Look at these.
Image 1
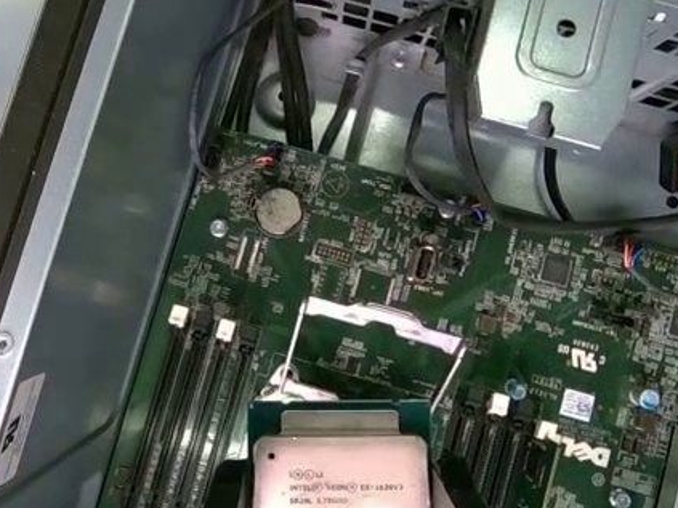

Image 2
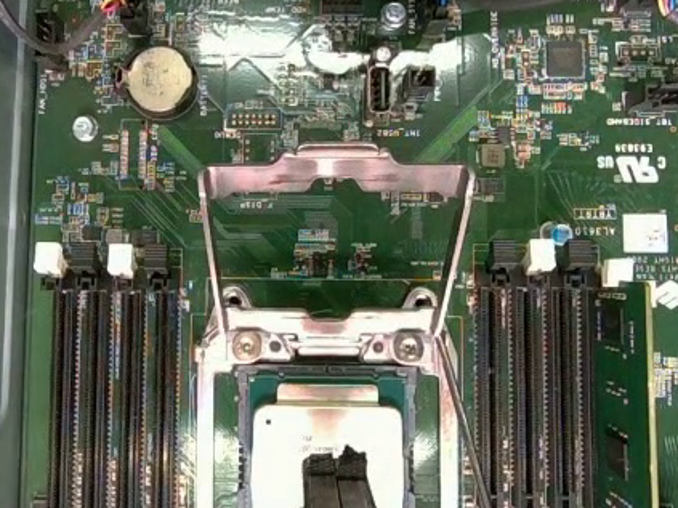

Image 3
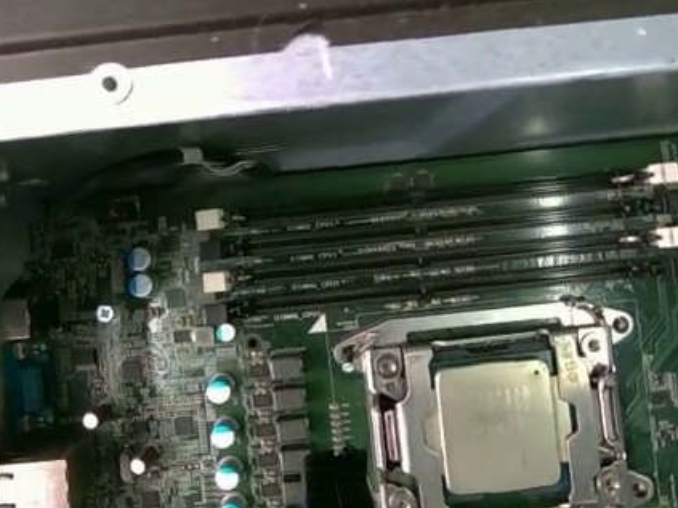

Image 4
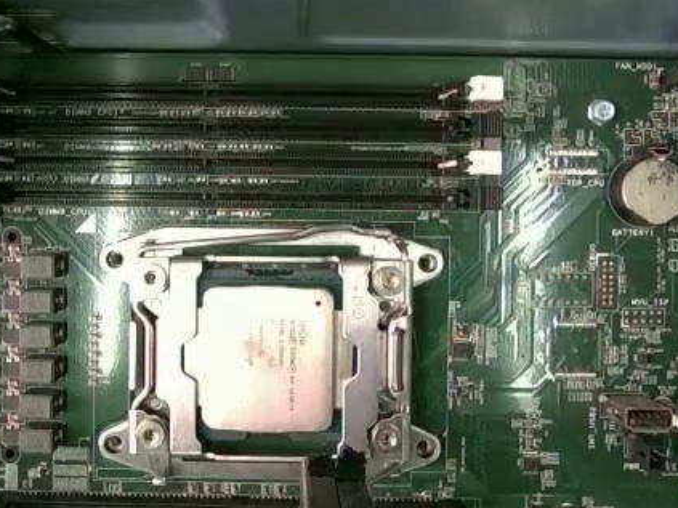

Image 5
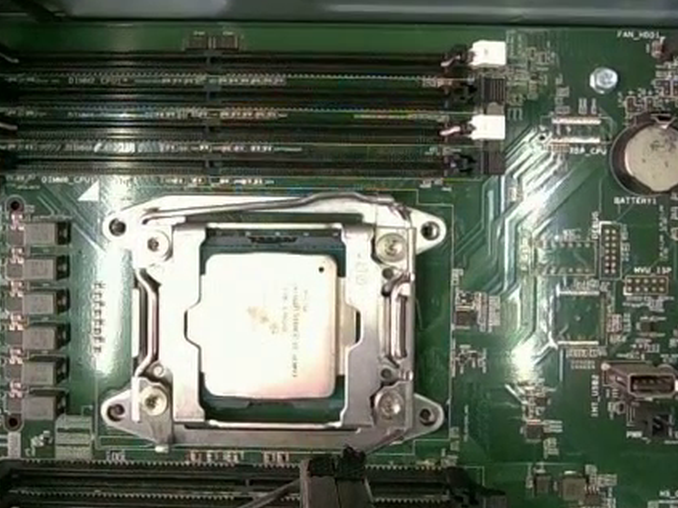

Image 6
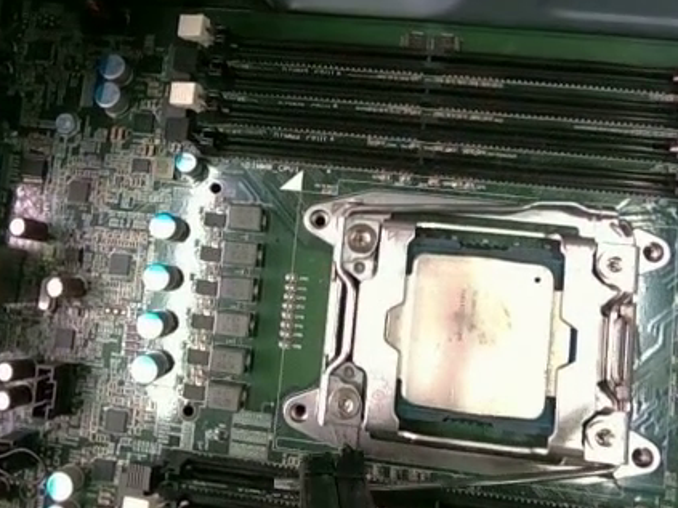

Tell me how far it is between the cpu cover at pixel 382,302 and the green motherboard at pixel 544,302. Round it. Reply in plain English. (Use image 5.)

Between the cpu cover at pixel 382,302 and the green motherboard at pixel 544,302, the distance is 5 centimeters.

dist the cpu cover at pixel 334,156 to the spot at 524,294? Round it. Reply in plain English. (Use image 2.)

The actual distance between the cpu cover at pixel 334,156 and the spot at 524,294 is close to 8 centimeters.

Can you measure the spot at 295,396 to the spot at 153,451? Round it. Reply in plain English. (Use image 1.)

Measured in 3D, the distance from the spot at 295,396 to the spot at 153,451 is 7 centimeters.

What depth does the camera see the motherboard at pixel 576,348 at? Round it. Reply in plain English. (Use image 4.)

Measured from the camera, the motherboard at pixel 576,348 is 20 centimeters away.

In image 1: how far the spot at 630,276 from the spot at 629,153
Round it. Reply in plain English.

The spot at 629,153 lies at a distance from the spot at 630,276 of about 6 centimeters.

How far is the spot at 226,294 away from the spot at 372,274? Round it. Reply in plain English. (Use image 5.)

Straight-line distance, the spot at 226,294 to the spot at 372,274: 4 centimeters.

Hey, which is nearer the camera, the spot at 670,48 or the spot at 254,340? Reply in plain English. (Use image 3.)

Comparing how far the spot at 670,48 and the spot at 254,340 are from the camera, the nearer is the spot at 670,48.

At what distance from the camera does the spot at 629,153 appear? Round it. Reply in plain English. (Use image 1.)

The depth at the spot at 629,153 is 30 centimeters.

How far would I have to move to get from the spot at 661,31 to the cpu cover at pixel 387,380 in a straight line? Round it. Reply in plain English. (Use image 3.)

The segment joining the spot at 661,31 and the cpu cover at pixel 387,380 has a length of 16 centimeters.

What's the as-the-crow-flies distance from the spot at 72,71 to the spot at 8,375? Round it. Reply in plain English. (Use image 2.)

A straight line from the spot at 72,71 to the spot at 8,375 would be 9 centimeters long.

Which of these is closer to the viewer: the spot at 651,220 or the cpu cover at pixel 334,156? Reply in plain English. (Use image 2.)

Weighing the spot at 651,220 against the cpu cover at pixel 334,156 for camera distance, the nearer is the cpu cover at pixel 334,156.

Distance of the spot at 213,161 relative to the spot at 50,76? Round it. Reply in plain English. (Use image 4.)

The distance separating the spot at 50,76 and the spot at 213,161 is roughly 6 centimeters.

